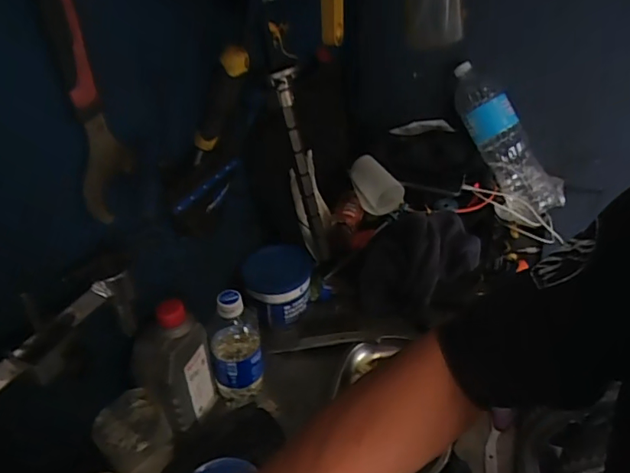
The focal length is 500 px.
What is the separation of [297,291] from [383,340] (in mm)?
140

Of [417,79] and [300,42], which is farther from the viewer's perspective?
[417,79]

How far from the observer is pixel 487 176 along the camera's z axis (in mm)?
906

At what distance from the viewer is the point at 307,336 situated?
0.720 m

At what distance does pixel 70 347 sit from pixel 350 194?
0.554m

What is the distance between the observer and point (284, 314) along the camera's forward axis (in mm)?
736

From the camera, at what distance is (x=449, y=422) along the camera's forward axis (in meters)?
0.387

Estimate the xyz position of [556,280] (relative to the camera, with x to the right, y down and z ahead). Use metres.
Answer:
(0.150, 0.027, 0.304)

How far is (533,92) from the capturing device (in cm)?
85.8

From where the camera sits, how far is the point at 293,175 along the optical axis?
0.717 metres

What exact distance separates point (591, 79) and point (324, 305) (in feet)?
2.057

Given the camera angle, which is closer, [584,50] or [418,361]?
[418,361]

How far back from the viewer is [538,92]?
2.821 feet

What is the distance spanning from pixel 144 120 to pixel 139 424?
0.347m

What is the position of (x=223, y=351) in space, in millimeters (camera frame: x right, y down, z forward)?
(-123, 155, 673)

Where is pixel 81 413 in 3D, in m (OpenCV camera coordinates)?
(-0.231, 0.176, 0.499)

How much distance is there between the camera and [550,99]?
874 mm

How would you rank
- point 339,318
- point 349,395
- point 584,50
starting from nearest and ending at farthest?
point 349,395
point 339,318
point 584,50

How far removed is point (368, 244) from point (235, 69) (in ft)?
1.344

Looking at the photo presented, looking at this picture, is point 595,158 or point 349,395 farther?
point 595,158

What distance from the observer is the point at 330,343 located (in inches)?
27.88

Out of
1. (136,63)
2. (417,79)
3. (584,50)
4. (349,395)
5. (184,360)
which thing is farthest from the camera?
(417,79)

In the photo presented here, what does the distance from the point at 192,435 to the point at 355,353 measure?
0.770ft
